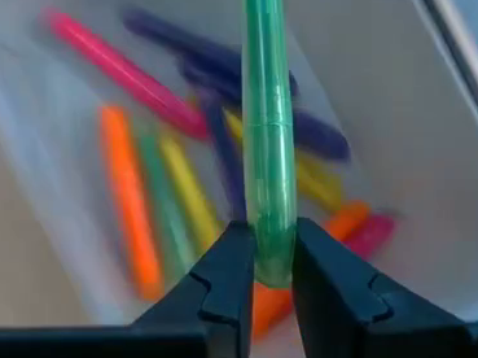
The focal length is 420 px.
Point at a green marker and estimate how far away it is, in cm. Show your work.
Pixel: (266, 77)
Opposite edges: (242, 111), (290, 109)
Apparent size = √((290 - 242)² + (111 - 109)²) = 48 px
Physical size ≈ 1.1 cm
Depth = focal length × physical size / apparent size = 420 × 1.1 / 48 = 9.6 cm
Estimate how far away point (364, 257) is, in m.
0.196
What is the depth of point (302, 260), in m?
0.086
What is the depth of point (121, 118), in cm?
19.3
